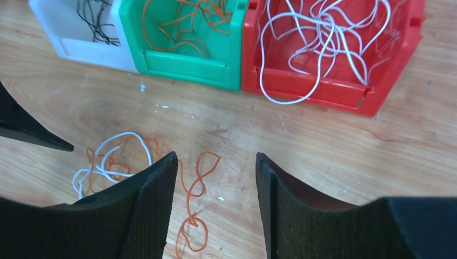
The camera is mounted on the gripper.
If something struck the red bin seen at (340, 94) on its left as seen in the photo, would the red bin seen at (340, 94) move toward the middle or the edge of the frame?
the edge
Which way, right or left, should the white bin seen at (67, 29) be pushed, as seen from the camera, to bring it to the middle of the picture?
right
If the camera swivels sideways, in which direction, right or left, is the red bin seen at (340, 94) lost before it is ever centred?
left
